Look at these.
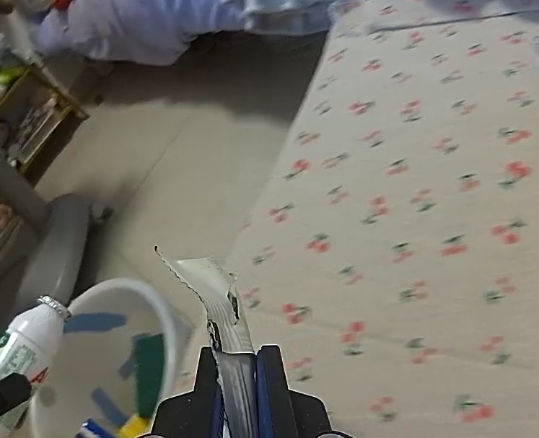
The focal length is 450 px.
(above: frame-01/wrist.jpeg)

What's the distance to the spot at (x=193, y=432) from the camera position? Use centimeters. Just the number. 7.7
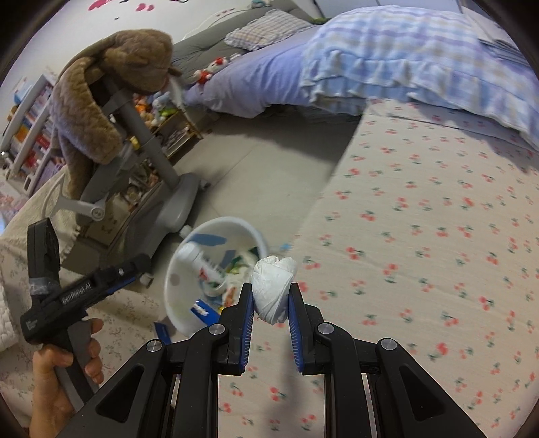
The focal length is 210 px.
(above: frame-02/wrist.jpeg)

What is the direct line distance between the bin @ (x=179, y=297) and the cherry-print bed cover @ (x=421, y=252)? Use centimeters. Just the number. 33.9
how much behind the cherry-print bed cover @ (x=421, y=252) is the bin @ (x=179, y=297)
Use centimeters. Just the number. 14.9
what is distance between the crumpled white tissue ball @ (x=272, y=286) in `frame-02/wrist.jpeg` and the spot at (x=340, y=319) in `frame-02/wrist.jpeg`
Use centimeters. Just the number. 9.6
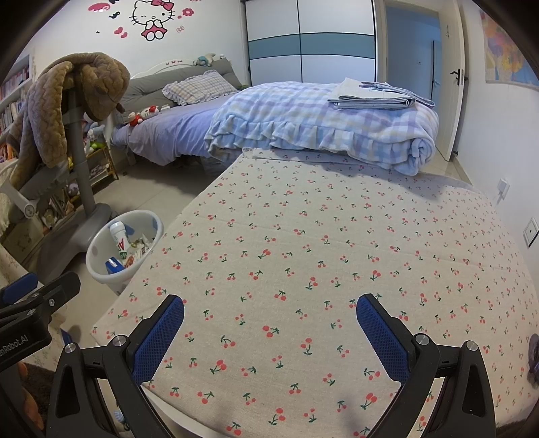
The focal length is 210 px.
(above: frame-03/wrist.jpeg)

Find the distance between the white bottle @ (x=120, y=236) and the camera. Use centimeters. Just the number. 35.7
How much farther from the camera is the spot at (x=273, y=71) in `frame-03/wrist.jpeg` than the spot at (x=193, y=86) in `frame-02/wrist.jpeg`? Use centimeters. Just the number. 96.4
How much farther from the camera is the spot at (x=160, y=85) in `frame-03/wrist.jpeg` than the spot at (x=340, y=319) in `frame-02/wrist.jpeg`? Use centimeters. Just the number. 109.5
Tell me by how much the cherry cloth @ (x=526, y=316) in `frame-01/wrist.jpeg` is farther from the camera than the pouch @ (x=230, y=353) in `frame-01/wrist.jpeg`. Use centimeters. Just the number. 7.1
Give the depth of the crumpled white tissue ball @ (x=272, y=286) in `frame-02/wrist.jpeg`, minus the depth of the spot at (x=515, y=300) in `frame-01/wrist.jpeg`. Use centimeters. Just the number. -7.7
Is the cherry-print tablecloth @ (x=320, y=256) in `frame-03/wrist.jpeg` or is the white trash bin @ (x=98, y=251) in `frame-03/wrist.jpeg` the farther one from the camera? white trash bin
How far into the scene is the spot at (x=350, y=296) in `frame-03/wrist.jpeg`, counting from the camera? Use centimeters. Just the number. 22.5
